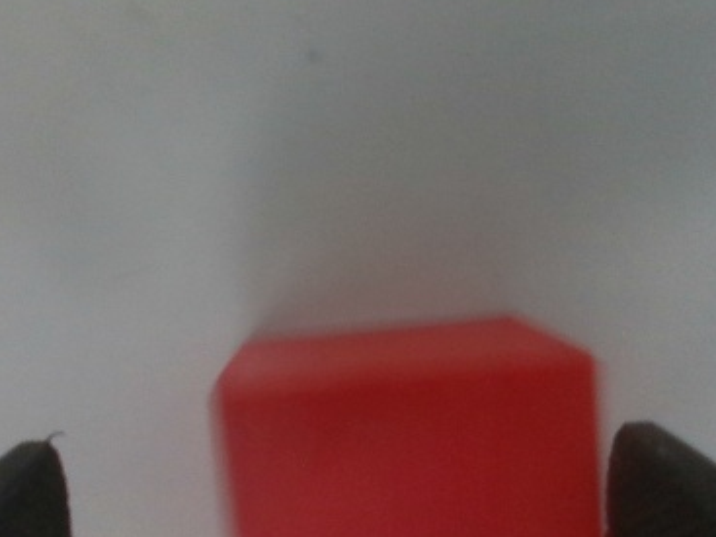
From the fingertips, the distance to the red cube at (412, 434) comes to 2.3 cm.
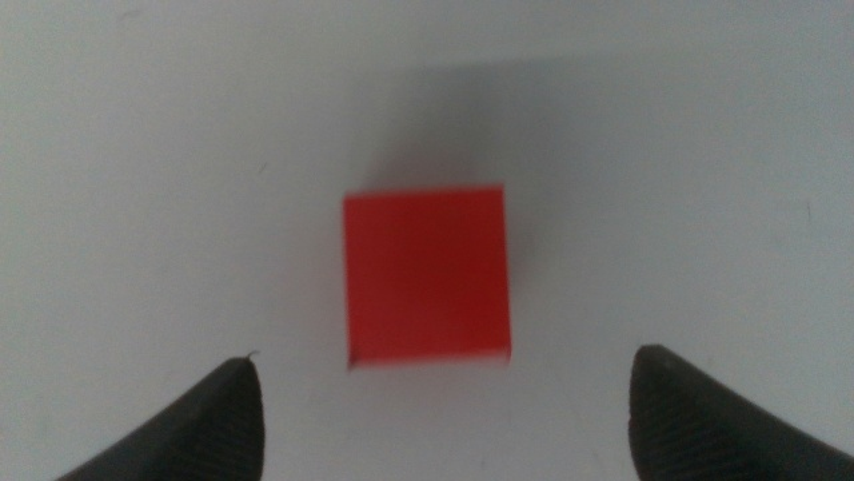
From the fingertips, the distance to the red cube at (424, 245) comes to 6.4 cm.
